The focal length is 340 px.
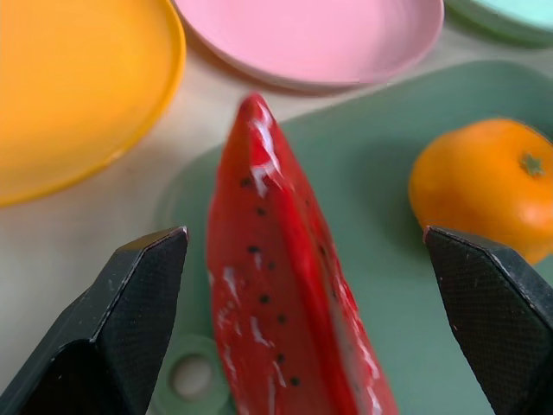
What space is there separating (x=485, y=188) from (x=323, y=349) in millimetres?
117

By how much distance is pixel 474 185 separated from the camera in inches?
6.18

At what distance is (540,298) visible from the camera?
6.2cm

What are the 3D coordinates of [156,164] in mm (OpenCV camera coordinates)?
(-70, -26, 200)

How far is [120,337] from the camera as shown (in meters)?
0.062

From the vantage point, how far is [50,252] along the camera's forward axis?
6.82 inches

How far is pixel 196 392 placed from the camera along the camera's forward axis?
0.474ft

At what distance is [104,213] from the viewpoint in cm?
18.2

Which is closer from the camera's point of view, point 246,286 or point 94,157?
point 246,286

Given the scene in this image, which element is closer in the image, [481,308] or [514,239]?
[481,308]

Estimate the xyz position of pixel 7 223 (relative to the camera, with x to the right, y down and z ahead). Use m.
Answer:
(-0.141, 0.008, 0.176)

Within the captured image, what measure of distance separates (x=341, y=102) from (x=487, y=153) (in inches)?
4.44

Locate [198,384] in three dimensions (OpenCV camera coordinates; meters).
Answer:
(-0.034, 0.076, 0.145)

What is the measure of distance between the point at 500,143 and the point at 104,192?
20.5 centimetres

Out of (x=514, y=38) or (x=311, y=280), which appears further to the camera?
(x=514, y=38)

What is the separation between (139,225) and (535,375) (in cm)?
17.1

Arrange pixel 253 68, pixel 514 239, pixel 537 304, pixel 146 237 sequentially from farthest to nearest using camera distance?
pixel 253 68 → pixel 514 239 → pixel 146 237 → pixel 537 304

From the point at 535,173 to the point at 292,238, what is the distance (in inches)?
5.21

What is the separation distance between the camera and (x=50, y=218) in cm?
17.8

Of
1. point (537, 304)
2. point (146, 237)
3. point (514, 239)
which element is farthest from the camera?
point (514, 239)

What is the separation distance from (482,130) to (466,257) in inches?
4.66

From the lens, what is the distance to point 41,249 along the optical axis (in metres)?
0.173

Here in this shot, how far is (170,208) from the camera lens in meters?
0.188
